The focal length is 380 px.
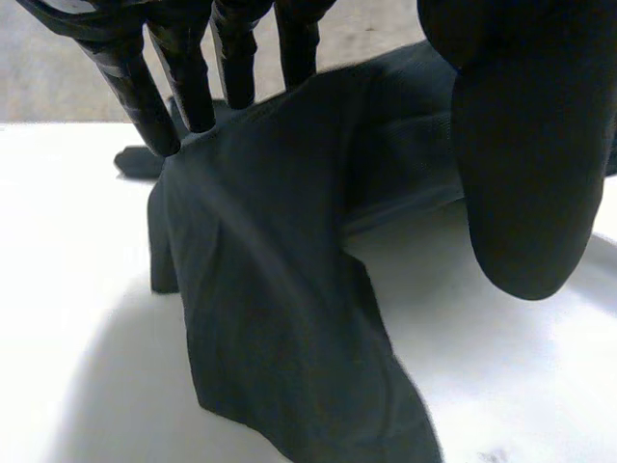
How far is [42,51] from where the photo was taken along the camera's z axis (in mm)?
601

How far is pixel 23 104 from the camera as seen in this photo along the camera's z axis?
0.63 m

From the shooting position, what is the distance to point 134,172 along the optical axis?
1.589ft

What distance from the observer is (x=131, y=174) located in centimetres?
48.5

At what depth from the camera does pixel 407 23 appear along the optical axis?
68.6 centimetres

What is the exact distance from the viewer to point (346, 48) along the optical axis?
685 mm

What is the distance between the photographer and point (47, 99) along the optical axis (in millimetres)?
631

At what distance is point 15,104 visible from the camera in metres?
0.63

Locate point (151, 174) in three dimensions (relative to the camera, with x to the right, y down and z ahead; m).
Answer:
(-0.201, -0.077, 0.482)

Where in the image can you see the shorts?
(279, 318)
